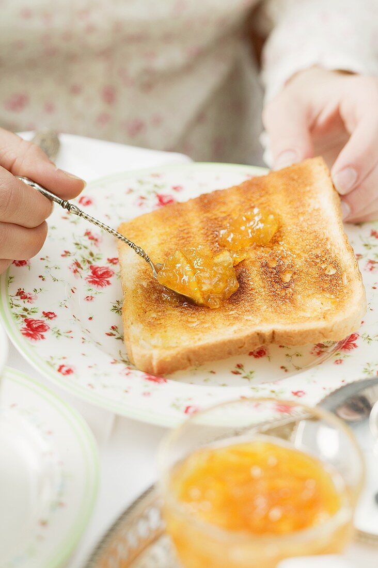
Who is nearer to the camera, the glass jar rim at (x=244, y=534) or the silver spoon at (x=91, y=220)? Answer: the glass jar rim
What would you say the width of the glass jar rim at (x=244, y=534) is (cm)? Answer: 6.5 centimetres
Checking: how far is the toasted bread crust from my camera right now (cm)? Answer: 41.5 centimetres
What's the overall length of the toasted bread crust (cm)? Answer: 11.5 centimetres
